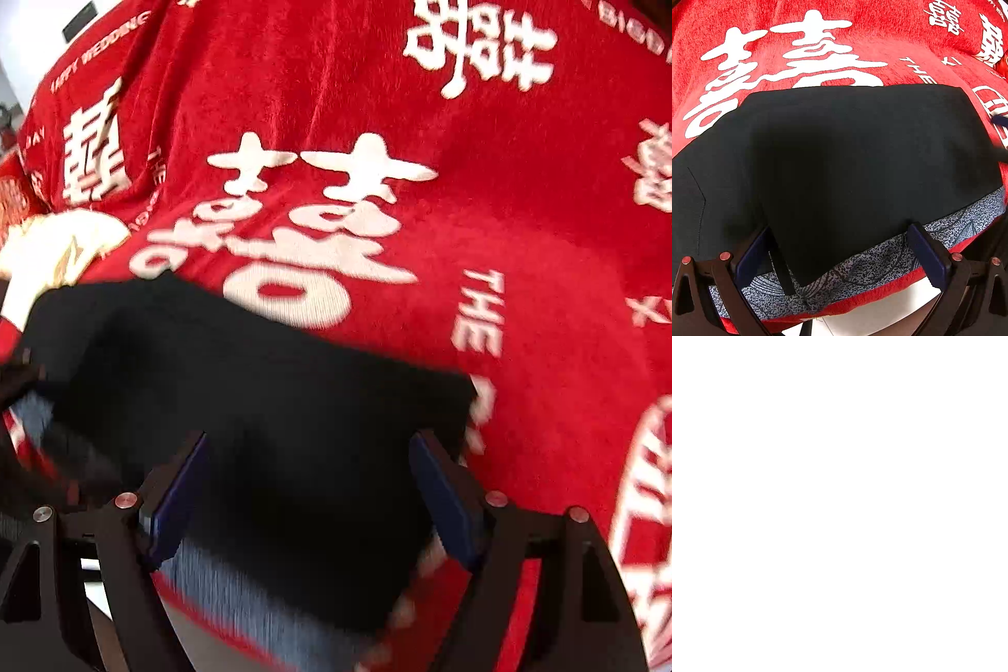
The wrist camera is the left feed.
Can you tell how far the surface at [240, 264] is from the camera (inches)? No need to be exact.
Approximately 12 inches

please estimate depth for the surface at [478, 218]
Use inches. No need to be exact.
Approximately 13 inches

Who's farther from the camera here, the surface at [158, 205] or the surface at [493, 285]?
The surface at [158, 205]

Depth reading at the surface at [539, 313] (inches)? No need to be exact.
Approximately 9 inches

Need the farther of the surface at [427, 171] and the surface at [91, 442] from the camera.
The surface at [427, 171]

